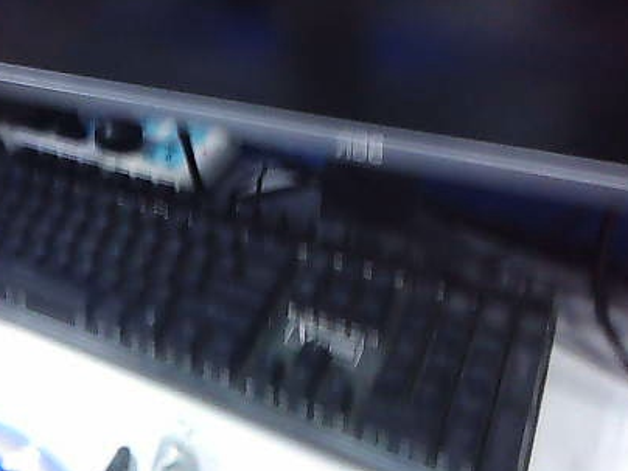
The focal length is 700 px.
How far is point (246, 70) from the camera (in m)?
0.372
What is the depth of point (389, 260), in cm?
41.7
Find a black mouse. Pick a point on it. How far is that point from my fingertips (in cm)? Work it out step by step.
Where the fingertips would meet: pixel (144, 453), depth ~ 9.6 cm
Black mouse: pixel (117, 134), depth ~ 55.8 cm
Forward = object depth - fingertip depth = 55.8 - 9.6 = 46.2 cm
Right of the fingertips ~ -6.5 cm
Down from the fingertips ~ -7.2 cm
Total distance = sqrt(forward**2 + right**2 + down**2) = sqrt(46.2**2 + (-6.5)**2 + (-7.2)**2) = 47.2 cm
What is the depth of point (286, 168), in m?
0.560
